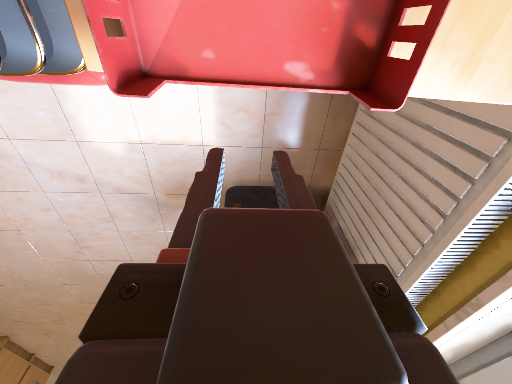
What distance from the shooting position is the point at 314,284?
0.117 feet

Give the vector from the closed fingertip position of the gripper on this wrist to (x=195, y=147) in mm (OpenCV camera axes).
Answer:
(-300, -200, 922)

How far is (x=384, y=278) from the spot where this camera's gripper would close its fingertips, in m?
0.12

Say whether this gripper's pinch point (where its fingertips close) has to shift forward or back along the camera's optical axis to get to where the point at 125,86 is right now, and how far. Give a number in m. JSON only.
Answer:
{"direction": "forward", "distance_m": 0.023}

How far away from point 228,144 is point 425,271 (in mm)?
902

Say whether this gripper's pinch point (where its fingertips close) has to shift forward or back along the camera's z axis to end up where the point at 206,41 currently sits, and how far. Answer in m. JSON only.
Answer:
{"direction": "forward", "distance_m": 0.042}

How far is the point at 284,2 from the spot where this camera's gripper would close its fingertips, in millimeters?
152

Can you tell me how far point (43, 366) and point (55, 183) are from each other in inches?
121.99

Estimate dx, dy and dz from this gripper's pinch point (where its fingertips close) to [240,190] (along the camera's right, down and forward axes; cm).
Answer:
(-7.8, 1.7, 99.3)

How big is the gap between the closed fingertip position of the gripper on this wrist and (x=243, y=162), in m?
1.00

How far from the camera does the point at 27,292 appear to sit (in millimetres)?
1775

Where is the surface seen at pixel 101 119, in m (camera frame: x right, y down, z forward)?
(-0.706, -0.331, 0.984)

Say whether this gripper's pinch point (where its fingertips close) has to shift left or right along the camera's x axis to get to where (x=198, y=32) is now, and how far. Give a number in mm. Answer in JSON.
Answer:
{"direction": "left", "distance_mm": 49}

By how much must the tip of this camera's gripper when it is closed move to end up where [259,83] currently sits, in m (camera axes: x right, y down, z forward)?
(0.010, -0.091, 0.065)

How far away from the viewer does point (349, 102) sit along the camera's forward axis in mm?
994

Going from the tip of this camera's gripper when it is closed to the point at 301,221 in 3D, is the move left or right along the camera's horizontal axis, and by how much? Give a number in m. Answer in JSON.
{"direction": "right", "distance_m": 0.016}

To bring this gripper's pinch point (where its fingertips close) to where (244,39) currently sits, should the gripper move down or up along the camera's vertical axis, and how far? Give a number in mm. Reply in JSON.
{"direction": "up", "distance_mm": 123}

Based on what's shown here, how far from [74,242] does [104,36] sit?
1.76 metres

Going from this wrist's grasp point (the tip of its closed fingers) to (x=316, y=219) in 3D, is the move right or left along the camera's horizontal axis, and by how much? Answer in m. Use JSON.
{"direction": "right", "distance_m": 0.020}

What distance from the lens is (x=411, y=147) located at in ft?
1.99
